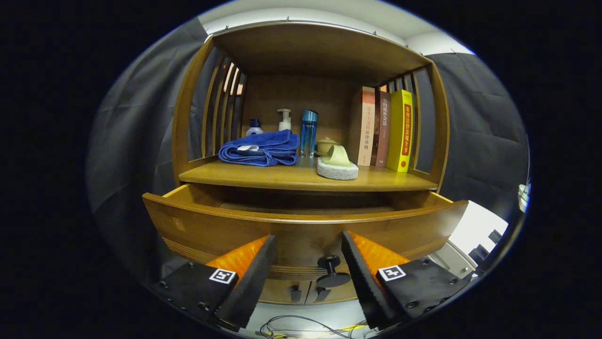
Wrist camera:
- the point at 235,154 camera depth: 36.2 cm
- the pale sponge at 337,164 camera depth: 28.6 cm
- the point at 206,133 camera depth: 33.1 cm
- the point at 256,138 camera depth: 39.2 cm
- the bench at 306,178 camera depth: 28.3 cm
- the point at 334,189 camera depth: 25.8 cm
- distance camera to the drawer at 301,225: 15.2 cm
